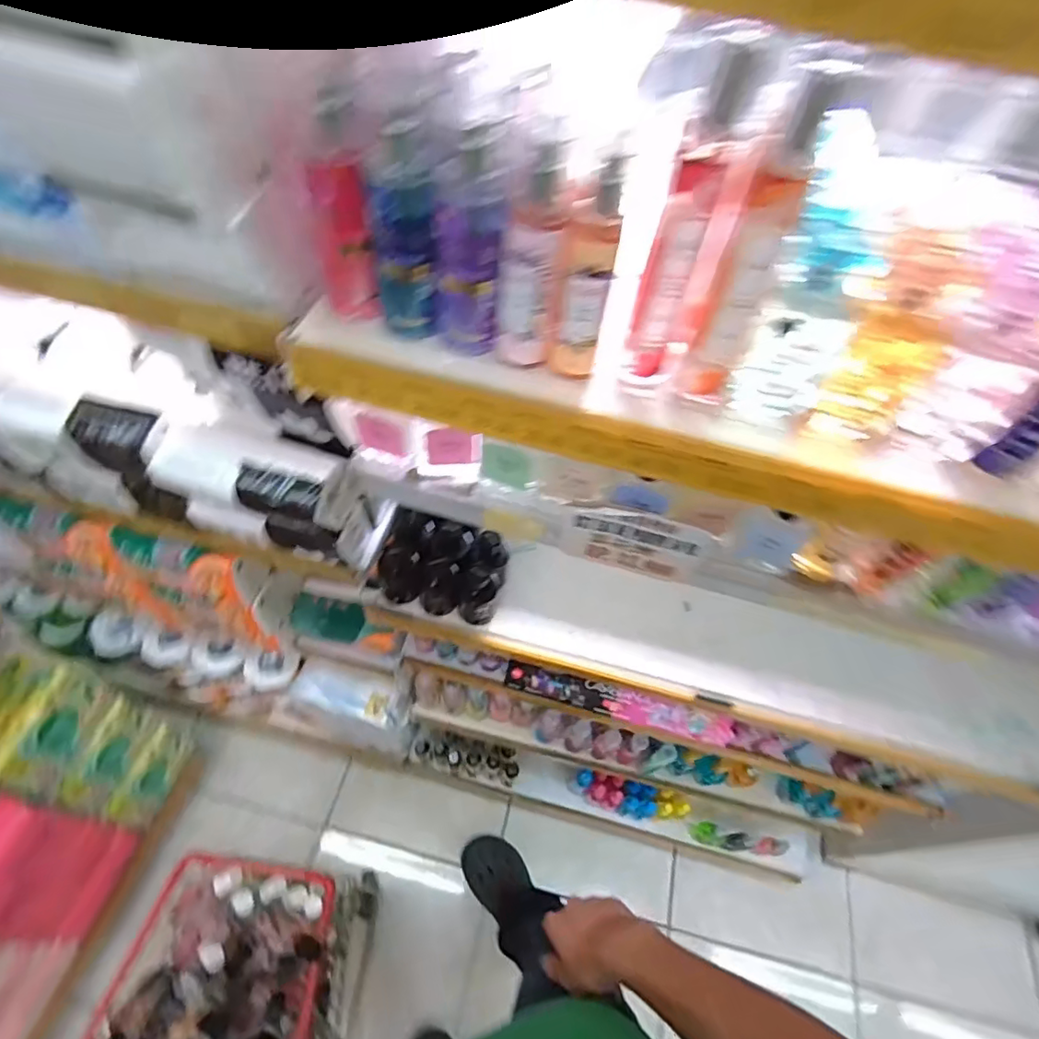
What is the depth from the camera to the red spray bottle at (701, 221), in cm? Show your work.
Edge pixels: (771, 54), (675, 386)
True size across the line of sight: about 20.5 cm
Apparent size = sqrt((771 - 675)^2 + (386 - 54)^2) = 346 px
Focal length: about 580 px
Depth = focal length * true size / apparent size = 580 * 20.5 / 346 = 34.4 cm
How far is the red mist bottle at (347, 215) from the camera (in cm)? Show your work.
Edge pixels: (323, 84), (353, 320)
True size across the line of sight: about 15.4 cm
Apparent size = sqrt((353 - 323)^2 + (320 - 84)^2) = 238 px
Depth = focal length * true size / apparent size = 580 * 15.4 / 238 = 37.5 cm
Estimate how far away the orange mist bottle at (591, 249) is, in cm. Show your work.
Edge pixels: (610, 150), (564, 377)
True size across the line of sight: about 14.7 cm
Apparent size = sqrt((610 - 564)^2 + (377 - 150)^2) = 232 px
Depth = focal length * true size / apparent size = 580 * 14.7 / 232 = 36.8 cm
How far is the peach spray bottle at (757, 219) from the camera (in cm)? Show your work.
Edge pixels: (813, 77), (697, 402)
True size across the line of sight: about 20.3 cm
Apparent size = sqrt((813 - 697)^2 + (402 - 77)^2) = 345 px
Depth = focal length * true size / apparent size = 580 * 20.3 / 345 = 34.1 cm
